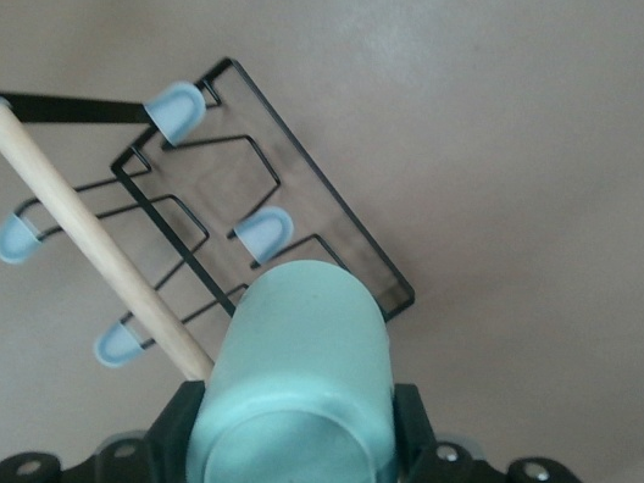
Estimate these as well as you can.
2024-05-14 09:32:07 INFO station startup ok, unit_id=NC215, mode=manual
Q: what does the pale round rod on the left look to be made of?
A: Wood, by the look of it
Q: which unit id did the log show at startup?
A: NC215
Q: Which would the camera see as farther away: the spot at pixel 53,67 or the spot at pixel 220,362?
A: spot at pixel 53,67
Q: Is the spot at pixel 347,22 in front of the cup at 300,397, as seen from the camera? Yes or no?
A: No
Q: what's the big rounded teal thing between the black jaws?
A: It looks like a cup, seen bottom-end toward the camera.
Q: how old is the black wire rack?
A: Can't tell the rack's age from a photo.
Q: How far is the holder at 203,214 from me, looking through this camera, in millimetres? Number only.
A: 375
